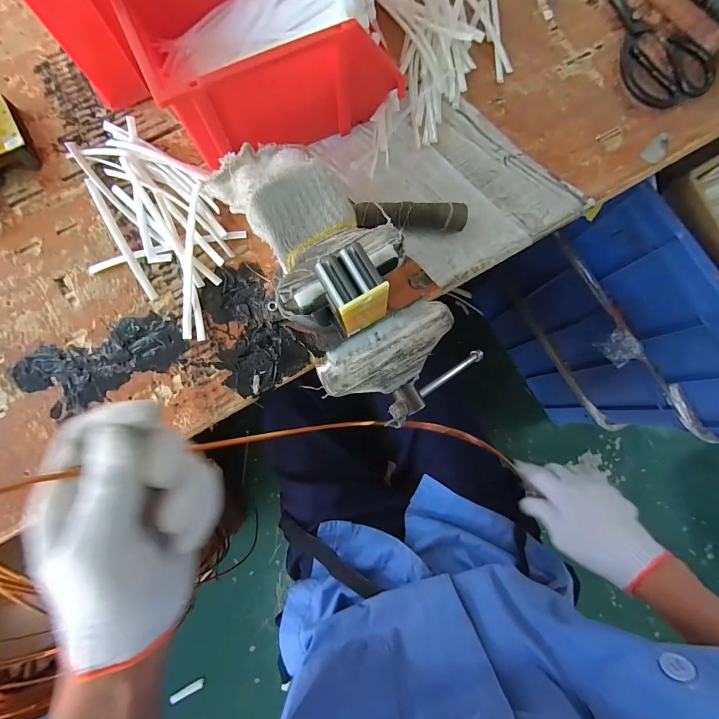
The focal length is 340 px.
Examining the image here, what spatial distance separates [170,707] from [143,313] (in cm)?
123.7

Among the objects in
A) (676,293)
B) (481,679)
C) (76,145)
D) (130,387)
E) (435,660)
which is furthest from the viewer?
(676,293)

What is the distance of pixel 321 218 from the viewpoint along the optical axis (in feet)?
0.882

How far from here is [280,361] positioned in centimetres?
36.6

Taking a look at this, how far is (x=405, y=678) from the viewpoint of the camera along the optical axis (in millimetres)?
304

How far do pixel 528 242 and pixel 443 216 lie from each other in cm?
11.2

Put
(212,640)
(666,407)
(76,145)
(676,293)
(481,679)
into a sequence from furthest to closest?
(212,640) → (666,407) → (676,293) → (76,145) → (481,679)

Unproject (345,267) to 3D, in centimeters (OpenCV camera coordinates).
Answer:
(-0.8, -5.2, 19.2)

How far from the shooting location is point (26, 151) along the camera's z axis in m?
0.381

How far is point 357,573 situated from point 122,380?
1.136 ft

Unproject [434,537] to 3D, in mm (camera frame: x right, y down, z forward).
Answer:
(93, 221, 419)

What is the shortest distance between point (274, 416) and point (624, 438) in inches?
48.97

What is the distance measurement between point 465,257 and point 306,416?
0.295 m

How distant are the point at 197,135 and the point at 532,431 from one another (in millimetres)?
1212

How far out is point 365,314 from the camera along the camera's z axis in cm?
24.4

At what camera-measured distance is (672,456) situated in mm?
1160

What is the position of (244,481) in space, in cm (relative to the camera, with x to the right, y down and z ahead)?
(-37.1, 39.1, 108.3)

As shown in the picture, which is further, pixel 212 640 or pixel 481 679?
pixel 212 640

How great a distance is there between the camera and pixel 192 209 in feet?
1.232

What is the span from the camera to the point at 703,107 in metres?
0.440

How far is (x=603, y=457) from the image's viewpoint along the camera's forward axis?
1.161 m

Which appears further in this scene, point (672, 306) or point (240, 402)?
point (672, 306)

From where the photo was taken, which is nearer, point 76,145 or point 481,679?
point 481,679
